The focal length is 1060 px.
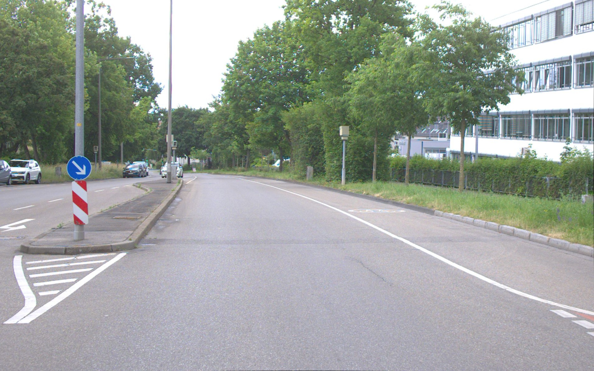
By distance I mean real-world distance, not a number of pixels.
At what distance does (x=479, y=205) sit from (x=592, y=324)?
16321 millimetres

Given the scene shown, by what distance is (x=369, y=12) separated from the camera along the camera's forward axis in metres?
55.4

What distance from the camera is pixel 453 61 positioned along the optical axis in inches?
1296

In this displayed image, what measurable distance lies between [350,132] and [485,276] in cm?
3700

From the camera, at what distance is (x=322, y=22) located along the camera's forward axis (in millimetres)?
55276

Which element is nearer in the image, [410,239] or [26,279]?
[26,279]

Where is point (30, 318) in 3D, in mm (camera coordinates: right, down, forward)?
(-2583, 1331, 10354)

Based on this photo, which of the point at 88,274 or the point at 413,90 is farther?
the point at 413,90

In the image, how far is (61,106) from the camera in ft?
245

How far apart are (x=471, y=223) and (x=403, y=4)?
32.3 m

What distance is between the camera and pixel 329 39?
57.5 meters

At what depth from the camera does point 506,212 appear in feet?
77.4

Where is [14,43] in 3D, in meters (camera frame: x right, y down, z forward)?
(-20.31, -9.92, 76.71)

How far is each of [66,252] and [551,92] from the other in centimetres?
6740

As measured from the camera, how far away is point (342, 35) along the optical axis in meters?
54.0

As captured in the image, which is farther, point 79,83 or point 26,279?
point 79,83

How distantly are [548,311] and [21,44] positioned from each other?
67989 mm

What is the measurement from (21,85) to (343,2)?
1055 inches

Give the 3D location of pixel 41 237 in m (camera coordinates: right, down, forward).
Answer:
(-4.94, 1.08, 20.62)

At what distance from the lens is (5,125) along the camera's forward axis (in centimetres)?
7114

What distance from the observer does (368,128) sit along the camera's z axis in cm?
4854

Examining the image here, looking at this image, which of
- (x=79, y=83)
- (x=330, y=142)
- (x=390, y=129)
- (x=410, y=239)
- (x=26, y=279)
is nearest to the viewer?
(x=26, y=279)

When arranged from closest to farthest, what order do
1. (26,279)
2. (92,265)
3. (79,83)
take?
(26,279) < (92,265) < (79,83)
